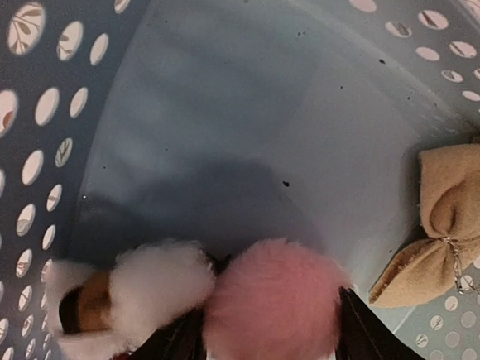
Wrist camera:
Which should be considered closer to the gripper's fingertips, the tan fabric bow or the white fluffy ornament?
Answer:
the white fluffy ornament
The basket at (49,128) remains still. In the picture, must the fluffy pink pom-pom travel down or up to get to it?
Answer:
up
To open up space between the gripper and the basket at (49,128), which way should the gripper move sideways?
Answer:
right
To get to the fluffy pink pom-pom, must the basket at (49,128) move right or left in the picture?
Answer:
right
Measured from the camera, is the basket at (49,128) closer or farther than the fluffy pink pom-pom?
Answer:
closer
